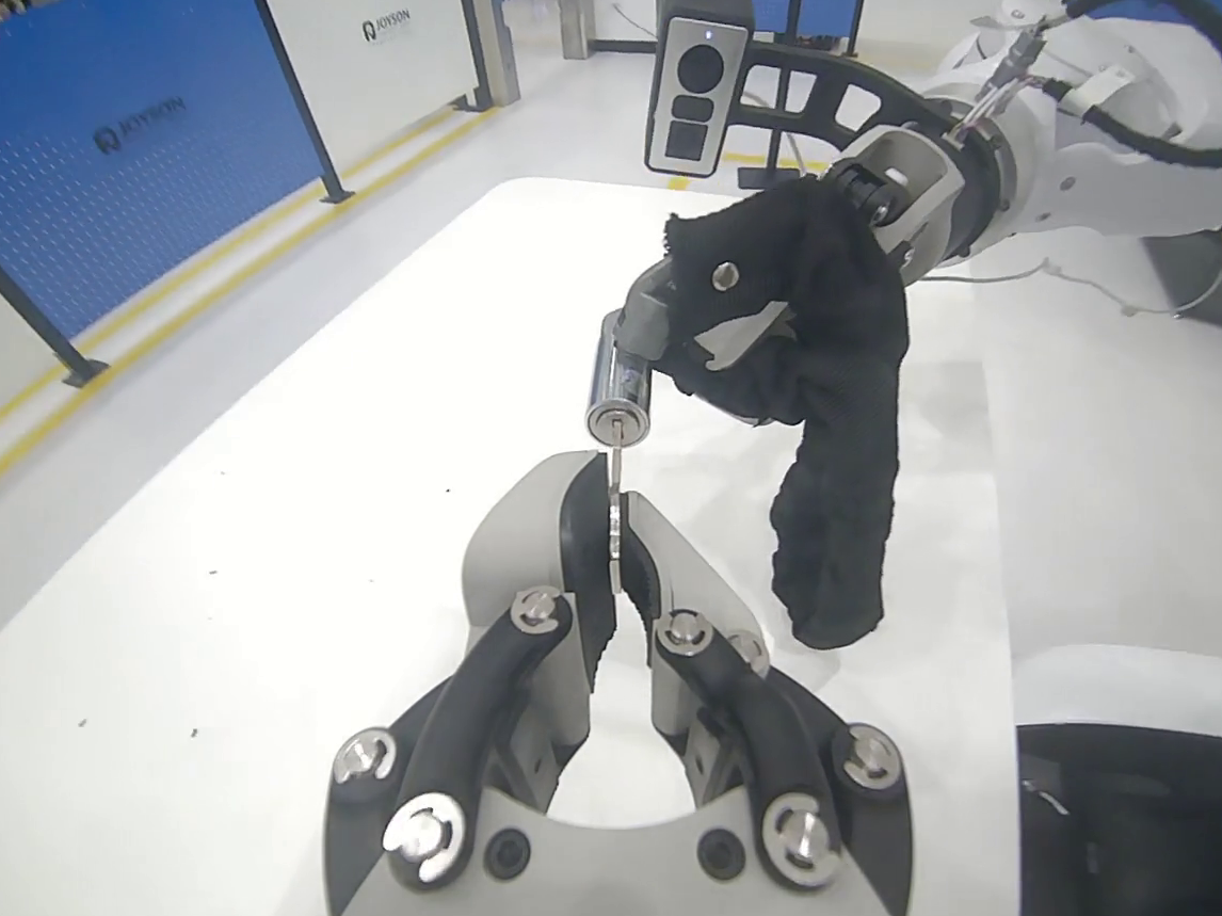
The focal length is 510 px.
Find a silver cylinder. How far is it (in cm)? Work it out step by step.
Position in the image: (621, 383)
Endpoints: (592, 379), (649, 379)
Span in the image = 649 − 592 = 57 px
Actual span ≈ 1.6 cm
Depth = focal length × actual span ÷ span in the image = 510 × 1.6 ÷ 57 = 14.3 cm
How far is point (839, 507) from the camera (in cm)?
17.2
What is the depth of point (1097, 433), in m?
1.222
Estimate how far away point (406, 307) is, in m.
0.508
